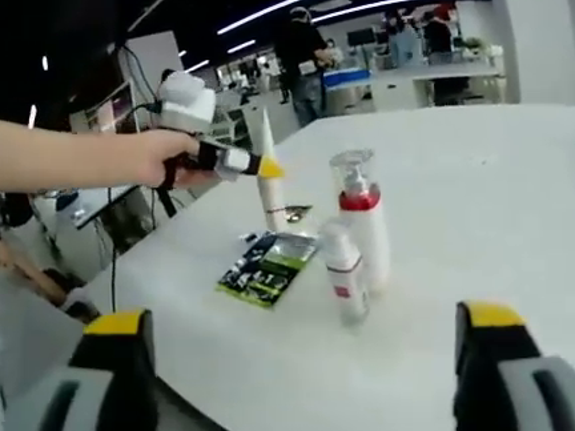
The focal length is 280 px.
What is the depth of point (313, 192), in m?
0.600
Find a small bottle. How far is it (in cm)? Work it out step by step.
Location: (342, 260)
Endpoints: (330, 276), (363, 266)
Span in pixels = √((363 − 330)² + (276 − 266)²) = 34 px
True span ≈ 3.2 cm
Distance from the camera = focal length × true span ÷ span in pixels = 280 × 3.2 ÷ 34 = 26.4 cm
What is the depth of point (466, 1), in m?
3.735
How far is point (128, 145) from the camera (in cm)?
25.7
